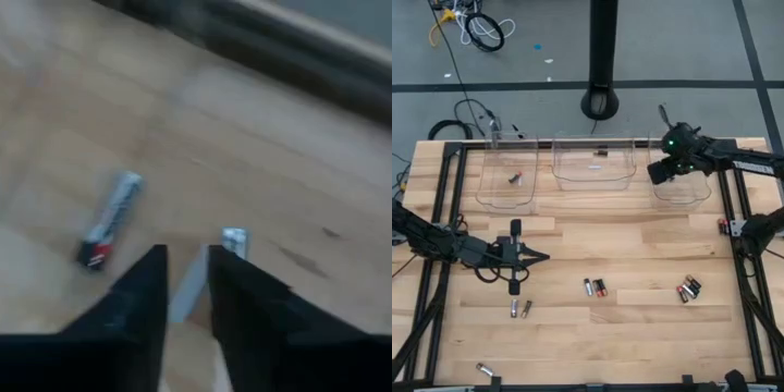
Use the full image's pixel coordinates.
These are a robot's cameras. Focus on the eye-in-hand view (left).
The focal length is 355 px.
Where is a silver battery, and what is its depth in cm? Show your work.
Position in the image: (110, 219)
Endpoints: (85, 267), (136, 173)
Size in the image = √((136 - 85)² + (267 - 173)²) = 107 px
Actual size ≈ 5.4 cm
Depth = focal length × actual size / size in the image = 355 × 5.4 / 107 = 17.9 cm
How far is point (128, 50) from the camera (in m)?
0.20
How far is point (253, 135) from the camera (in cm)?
18.6
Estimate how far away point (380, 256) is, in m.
0.17
